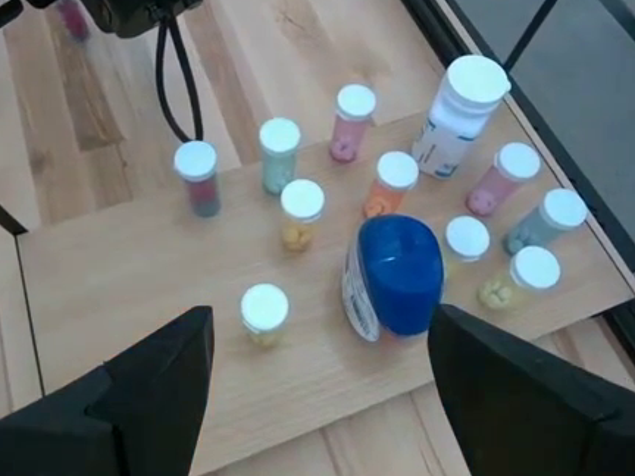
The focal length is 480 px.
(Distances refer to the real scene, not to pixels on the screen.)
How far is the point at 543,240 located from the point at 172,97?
0.335 metres

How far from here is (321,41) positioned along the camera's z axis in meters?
0.488

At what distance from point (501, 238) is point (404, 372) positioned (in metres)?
0.128

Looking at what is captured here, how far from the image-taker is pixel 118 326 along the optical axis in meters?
0.310

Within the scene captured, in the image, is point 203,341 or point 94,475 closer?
point 94,475

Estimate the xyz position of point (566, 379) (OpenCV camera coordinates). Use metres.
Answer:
(0.036, 0.021, 0.072)

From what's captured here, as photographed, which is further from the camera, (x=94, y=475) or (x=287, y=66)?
(x=287, y=66)

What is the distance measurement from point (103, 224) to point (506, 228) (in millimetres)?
298

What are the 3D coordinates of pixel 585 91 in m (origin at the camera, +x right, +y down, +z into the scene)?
(0.864, -0.473, 1.624)

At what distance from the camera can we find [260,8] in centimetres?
50.0

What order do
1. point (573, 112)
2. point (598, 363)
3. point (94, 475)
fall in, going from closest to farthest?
point (94, 475)
point (598, 363)
point (573, 112)

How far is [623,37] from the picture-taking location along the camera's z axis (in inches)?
68.80

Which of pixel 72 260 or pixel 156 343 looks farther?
pixel 72 260

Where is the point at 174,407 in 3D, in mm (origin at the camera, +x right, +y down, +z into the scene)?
(-24, 29, 78)

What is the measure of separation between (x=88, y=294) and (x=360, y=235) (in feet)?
0.623

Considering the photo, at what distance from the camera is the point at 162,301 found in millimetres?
320

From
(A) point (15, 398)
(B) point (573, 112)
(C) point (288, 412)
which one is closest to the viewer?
(C) point (288, 412)

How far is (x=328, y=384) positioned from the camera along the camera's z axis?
12.21 inches

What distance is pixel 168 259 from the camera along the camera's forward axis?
0.333 metres

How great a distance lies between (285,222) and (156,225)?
0.330 ft

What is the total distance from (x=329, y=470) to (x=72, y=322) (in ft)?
0.663

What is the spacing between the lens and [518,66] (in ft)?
5.413

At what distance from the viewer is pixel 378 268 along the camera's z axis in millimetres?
252
